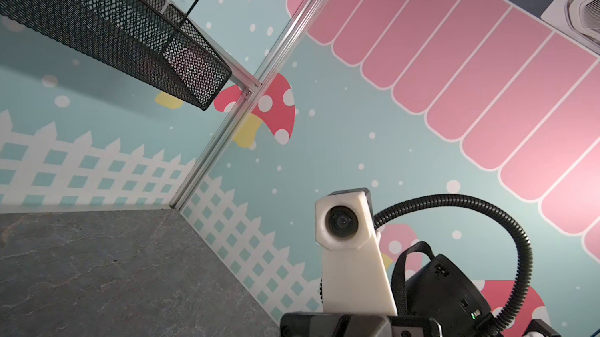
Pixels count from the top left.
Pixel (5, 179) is 3 centimeters above the table.
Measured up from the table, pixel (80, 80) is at 24 centimeters.
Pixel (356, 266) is 38 centimeters above the table.
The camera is 42 centimeters above the table.
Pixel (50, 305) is 0 centimeters above the table.
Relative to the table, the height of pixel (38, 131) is 13 centimeters.
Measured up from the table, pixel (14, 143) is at 10 centimeters.
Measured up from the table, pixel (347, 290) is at 36 centimeters.
